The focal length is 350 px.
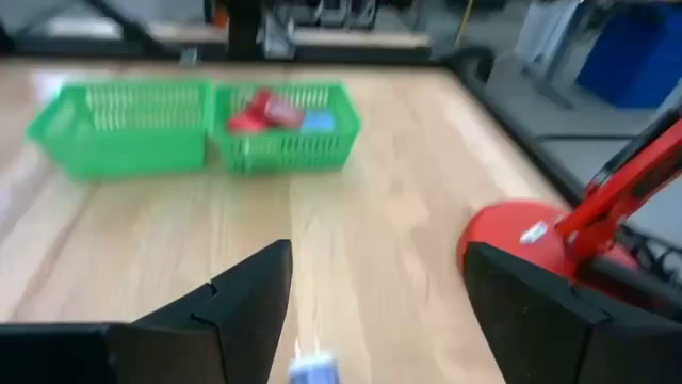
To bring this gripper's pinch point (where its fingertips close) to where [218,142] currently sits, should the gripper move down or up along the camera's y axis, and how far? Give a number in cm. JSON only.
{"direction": "up", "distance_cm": 6.9}

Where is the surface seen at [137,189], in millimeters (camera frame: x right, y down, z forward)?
(-206, -5, 342)

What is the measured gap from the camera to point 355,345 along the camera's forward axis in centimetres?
24.1

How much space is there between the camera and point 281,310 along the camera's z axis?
0.093 meters

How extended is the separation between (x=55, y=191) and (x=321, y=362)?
1.011ft

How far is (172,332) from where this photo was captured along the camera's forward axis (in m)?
0.046

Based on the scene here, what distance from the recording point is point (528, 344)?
7.4cm

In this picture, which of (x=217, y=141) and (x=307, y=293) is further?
(x=217, y=141)

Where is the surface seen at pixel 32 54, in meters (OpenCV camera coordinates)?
(-0.478, -0.214, 0.523)

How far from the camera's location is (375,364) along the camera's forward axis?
0.761ft

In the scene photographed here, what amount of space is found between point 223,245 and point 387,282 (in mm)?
144

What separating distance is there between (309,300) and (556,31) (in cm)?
357.5

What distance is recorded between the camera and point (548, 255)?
28.4 centimetres

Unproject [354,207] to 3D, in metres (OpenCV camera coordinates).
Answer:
(0.012, 0.013, 0.350)

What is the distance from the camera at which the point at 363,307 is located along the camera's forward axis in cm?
26.5

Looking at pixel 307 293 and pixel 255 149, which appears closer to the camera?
pixel 307 293

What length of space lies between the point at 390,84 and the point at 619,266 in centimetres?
42.7

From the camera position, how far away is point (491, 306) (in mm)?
87

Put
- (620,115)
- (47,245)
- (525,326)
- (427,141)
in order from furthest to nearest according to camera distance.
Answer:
(620,115) → (427,141) → (47,245) → (525,326)

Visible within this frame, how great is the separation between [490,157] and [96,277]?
43.5 centimetres

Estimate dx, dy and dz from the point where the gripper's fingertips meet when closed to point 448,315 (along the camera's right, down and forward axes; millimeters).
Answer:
(71, 75, 156)

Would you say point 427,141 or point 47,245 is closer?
point 47,245

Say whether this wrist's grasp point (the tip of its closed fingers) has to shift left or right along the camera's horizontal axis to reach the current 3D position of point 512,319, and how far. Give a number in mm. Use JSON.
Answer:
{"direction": "right", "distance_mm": 29}

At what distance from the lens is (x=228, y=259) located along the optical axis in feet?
0.946

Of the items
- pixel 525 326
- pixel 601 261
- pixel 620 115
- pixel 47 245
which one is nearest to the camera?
pixel 525 326

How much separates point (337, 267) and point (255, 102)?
0.703ft

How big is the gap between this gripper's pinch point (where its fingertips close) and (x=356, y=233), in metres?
0.215
